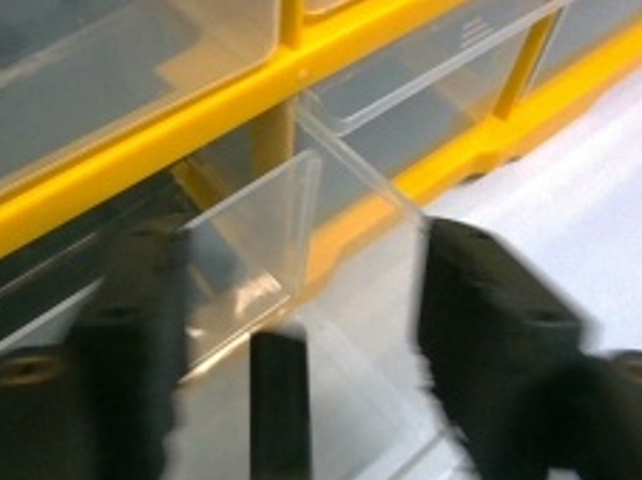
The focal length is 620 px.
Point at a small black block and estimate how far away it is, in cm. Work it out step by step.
Pixel: (279, 435)
Edge pixels: (251, 433), (311, 433)
Size in pixels = 311 - 251 = 60 px
Real size ≈ 1.7 cm
Depth = focal length × real size / size in pixels = 620 × 1.7 / 60 = 17.6 cm
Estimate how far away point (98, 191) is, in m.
0.131
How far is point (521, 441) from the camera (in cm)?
8.1
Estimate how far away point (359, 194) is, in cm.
22.7
